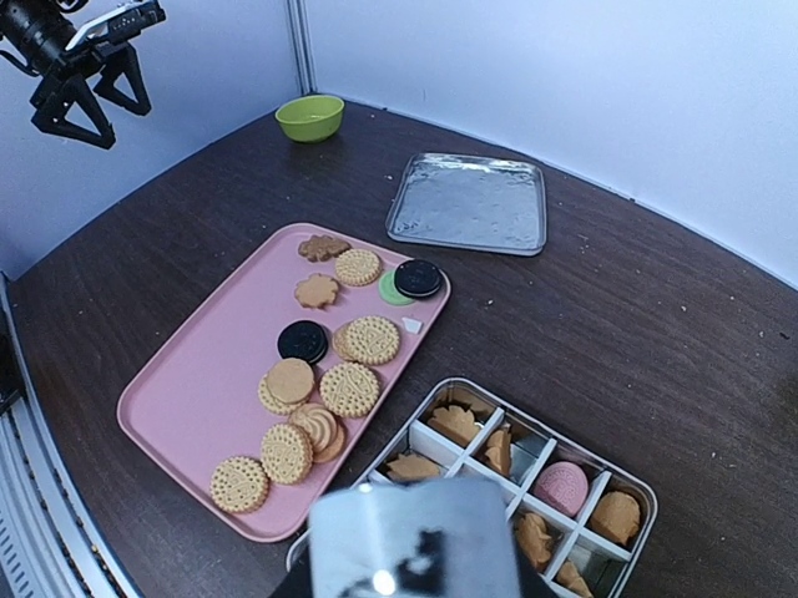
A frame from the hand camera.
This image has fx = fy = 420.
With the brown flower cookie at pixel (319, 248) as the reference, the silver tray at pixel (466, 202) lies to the right in the picture.
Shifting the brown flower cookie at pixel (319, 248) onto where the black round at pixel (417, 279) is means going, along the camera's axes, 4.1 inches to the right, 1.4 inches down and 1.9 inches back.
